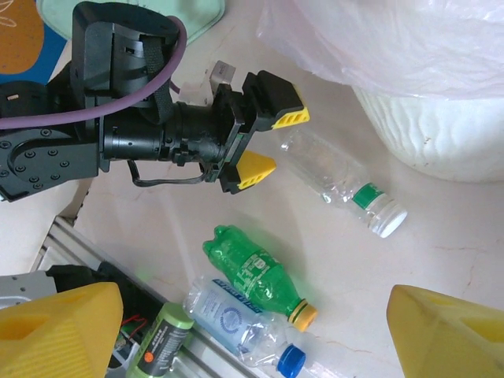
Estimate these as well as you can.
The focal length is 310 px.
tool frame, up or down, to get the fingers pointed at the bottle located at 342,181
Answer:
down
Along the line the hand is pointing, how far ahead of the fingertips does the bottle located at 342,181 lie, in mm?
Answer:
244 mm
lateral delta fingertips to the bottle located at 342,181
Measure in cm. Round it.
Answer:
right by 10 cm
